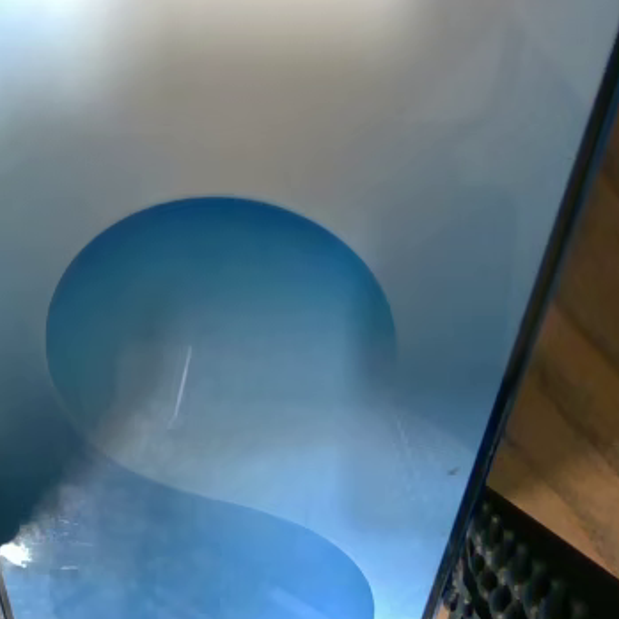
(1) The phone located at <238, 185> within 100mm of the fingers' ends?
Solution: yes
